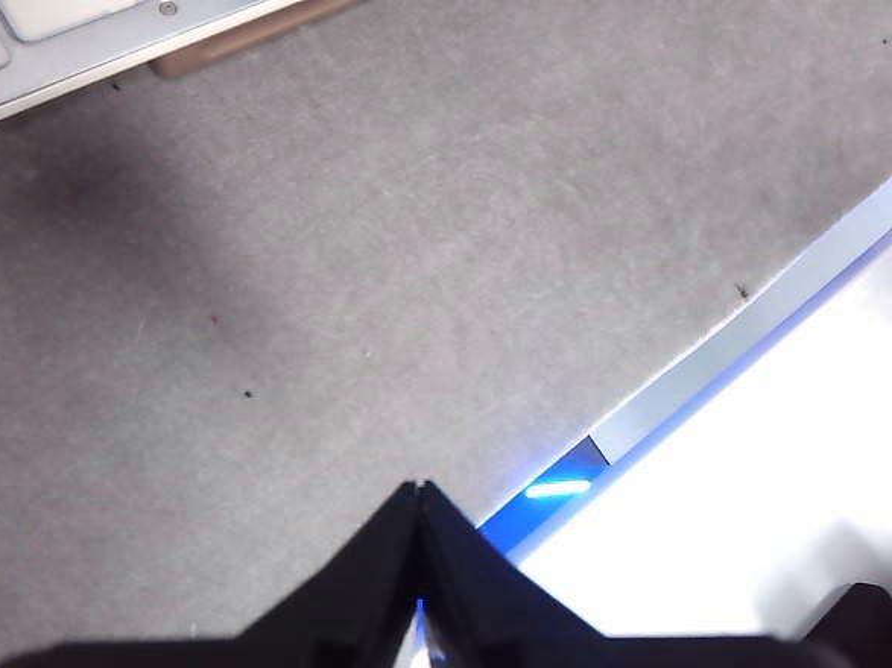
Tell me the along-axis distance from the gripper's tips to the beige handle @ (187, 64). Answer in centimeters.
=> 24.2 cm
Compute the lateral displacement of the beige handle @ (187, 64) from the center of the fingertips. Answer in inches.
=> Left: 4.2 in
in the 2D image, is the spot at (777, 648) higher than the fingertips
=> No
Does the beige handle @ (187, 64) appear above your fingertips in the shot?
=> Yes
